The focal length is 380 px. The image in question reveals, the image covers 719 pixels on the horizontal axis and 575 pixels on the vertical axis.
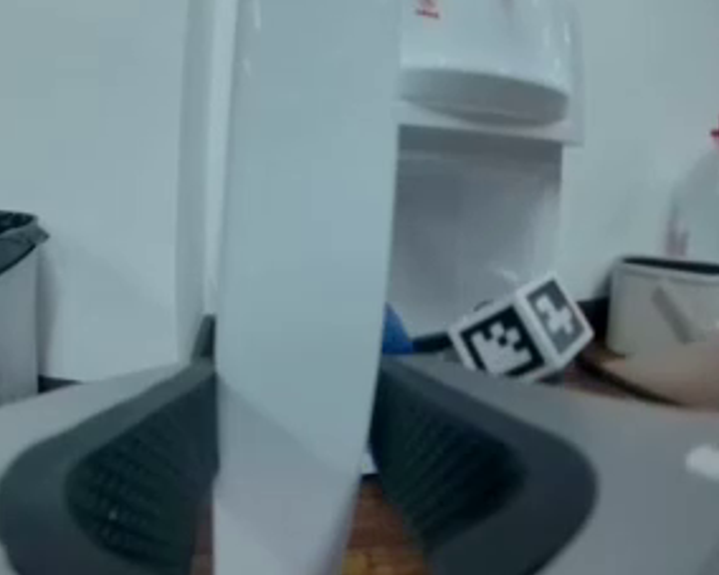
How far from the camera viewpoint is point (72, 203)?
11.98 inches

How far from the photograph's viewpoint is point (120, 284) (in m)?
0.345

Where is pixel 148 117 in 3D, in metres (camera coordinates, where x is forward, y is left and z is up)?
(0.307, 0.205, 0.159)

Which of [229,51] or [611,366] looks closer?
[229,51]

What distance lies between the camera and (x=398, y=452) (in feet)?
0.321

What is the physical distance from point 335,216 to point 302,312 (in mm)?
24

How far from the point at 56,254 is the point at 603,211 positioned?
1020 millimetres

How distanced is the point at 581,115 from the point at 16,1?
25.83 inches

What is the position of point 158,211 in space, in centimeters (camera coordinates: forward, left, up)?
(33.8, 19.7, 6.8)

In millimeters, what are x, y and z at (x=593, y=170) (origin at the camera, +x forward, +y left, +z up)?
(794, -531, 228)

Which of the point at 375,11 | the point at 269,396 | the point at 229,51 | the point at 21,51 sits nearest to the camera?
the point at 375,11

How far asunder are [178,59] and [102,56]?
0.081 metres

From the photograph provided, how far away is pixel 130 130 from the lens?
304mm

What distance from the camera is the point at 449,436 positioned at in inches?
3.10

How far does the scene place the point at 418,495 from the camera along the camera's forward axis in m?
0.091

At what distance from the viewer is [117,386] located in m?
0.078

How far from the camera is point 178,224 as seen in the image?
35.1 centimetres

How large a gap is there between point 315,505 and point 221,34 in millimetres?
633

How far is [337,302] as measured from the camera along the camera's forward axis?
0.092 metres

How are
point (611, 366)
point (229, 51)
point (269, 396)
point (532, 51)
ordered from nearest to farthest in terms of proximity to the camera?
point (269, 396)
point (532, 51)
point (229, 51)
point (611, 366)

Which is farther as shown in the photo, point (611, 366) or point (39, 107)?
point (611, 366)

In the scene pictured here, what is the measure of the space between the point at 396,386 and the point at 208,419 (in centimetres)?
4.7

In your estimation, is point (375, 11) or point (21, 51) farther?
point (21, 51)
